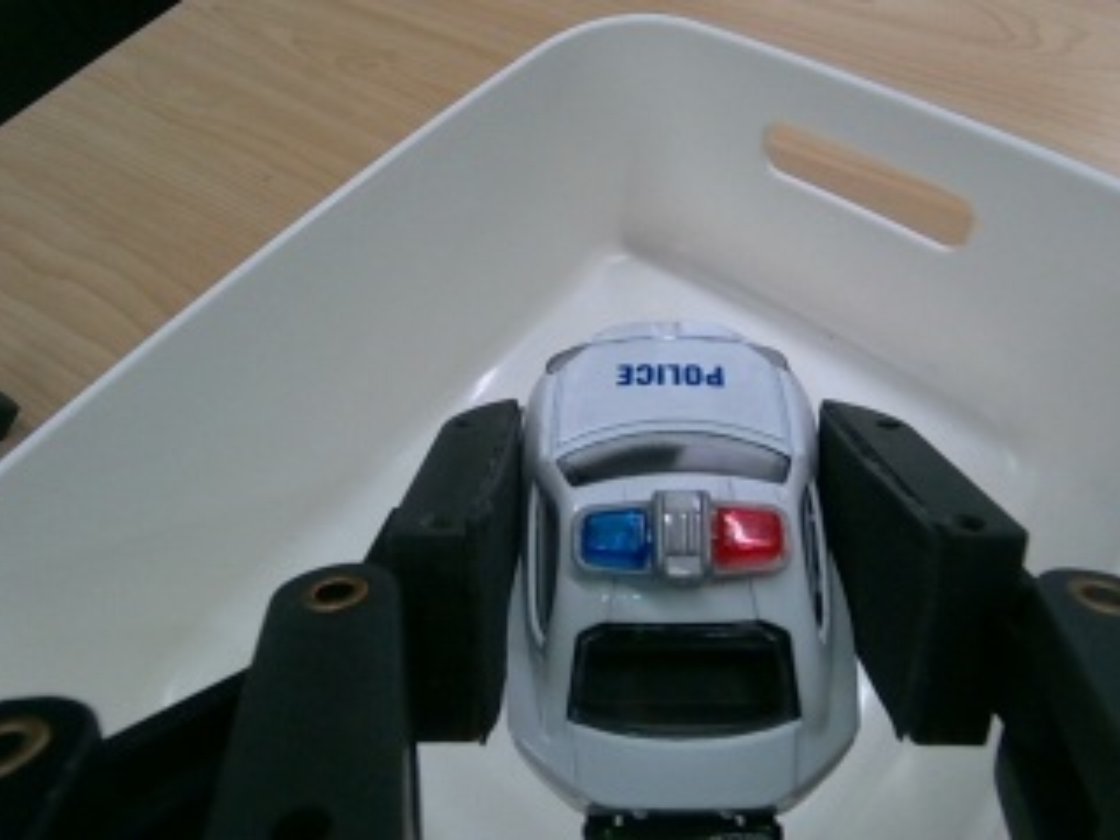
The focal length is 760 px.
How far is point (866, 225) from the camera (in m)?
0.24
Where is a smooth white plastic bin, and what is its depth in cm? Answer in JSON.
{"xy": [582, 208], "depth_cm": 28.2}
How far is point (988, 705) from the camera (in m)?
0.08
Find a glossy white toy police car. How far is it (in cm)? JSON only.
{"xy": [680, 635], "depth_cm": 8.3}
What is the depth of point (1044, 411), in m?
0.23
